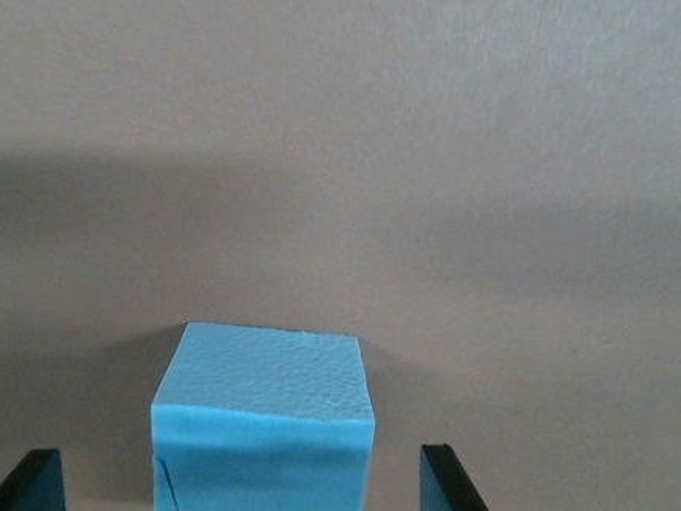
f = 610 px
What's the distance between point 474,74 and point 666,52 (cm)? Leave out the unit.
6.0
the depth at point 512,279 (cm)? Leave out the unit.
21.2
In this image, is point 33,79 over 8.2 cm away from the camera? Answer yes or no.
yes
From this vantage point, how far off is point 509,386 (cm)? Leave out the unit.
22.1
Let me check the distance from point 33,79 to point 512,279. Report lengths in cm. Leave out the unit.
17.0
What's the depth of point 449,414 in this frame (cm)? Leave out the unit.
22.2
